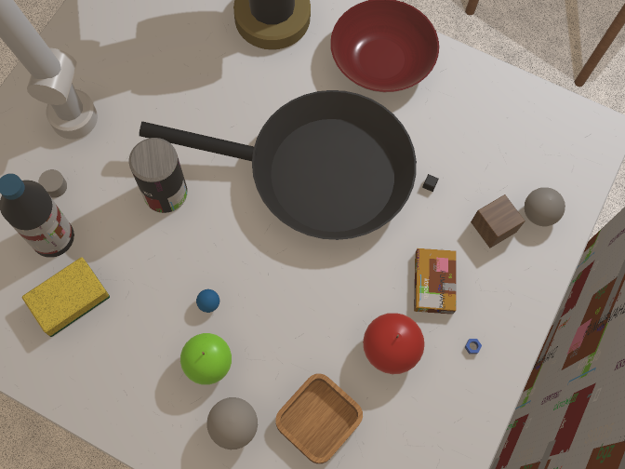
Q: Estimate how far from the lens the tray seen at x=319, y=418 is.
A: 107.2 centimetres
Q: Is it the bowl seen at x=384, y=45 or the ball seen at x=207, y=301 that's farther from the camera?
A: the bowl
Q: How far is the block seen at x=497, y=221 from where the picture was taken?
A: 112.8 centimetres
Q: Which is at less depth: the surface at x=306, y=423 or the surface at x=377, y=78?
A: the surface at x=306, y=423
